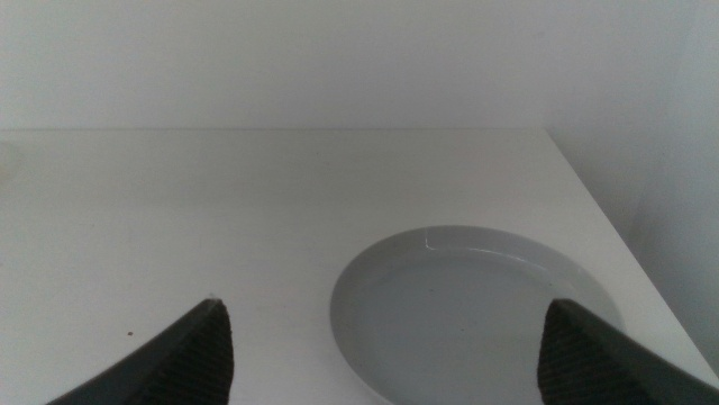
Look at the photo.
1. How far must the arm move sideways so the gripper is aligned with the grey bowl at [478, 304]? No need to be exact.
8 cm to the right
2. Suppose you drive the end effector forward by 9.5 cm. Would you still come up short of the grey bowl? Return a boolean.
true
